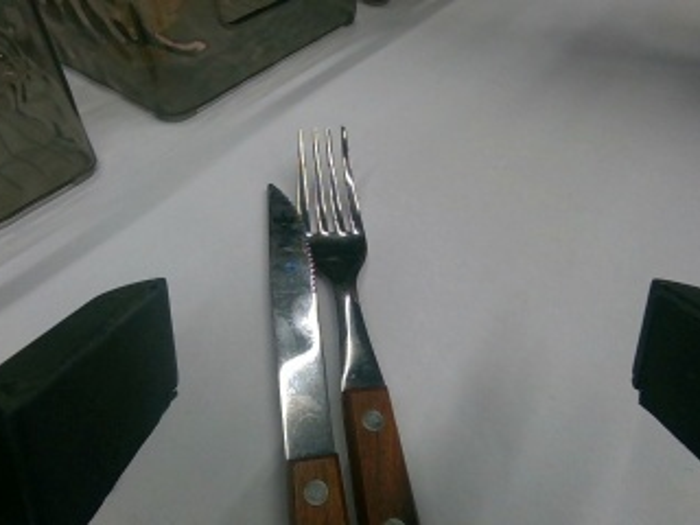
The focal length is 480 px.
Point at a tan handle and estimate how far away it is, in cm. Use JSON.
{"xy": [386, 502], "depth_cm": 11.5}
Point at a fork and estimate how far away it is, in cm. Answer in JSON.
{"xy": [333, 226], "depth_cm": 18.2}
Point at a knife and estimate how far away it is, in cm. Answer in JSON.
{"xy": [313, 469], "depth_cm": 11.8}
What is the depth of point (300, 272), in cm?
16.2
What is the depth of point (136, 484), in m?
0.12
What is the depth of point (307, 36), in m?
0.26
